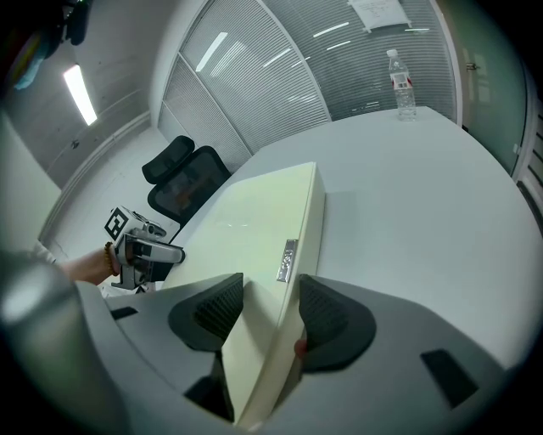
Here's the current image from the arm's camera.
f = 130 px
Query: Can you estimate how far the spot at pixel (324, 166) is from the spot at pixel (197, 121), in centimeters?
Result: 216.5 centimeters
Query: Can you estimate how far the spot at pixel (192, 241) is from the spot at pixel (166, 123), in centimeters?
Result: 320.5 centimeters
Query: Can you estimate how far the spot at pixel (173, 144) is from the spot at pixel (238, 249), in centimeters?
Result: 84.1 centimeters
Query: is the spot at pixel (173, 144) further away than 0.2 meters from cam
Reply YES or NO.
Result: YES
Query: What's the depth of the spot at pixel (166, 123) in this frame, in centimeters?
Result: Depth: 181.9 centimeters.
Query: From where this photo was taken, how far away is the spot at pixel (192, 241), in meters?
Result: Maybe 0.182 meters.
